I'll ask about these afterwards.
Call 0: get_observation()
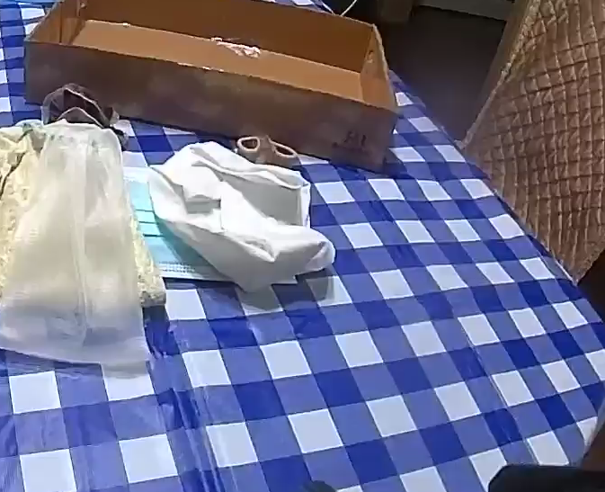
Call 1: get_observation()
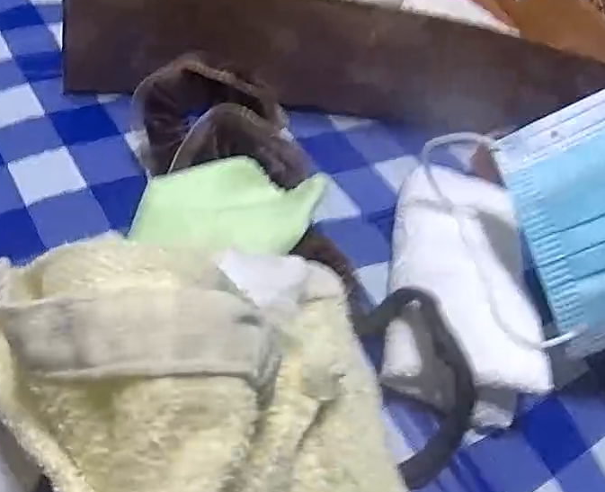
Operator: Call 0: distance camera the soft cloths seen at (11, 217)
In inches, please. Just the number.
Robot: 16.1
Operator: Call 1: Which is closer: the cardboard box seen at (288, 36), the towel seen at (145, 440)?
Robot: towel
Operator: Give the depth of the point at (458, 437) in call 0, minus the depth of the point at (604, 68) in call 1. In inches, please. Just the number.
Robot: 3.1
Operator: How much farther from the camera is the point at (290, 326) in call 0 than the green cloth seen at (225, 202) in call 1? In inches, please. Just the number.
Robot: 9.0
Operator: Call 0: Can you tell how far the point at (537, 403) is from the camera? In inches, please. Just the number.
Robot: 18.5
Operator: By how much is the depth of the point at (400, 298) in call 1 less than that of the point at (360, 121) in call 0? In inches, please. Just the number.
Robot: 14.2
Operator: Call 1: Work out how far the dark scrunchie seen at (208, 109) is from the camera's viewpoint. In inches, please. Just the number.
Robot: 10.6
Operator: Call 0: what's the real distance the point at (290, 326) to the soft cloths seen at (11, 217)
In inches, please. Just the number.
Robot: 7.9
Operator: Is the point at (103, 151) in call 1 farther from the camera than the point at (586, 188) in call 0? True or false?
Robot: False
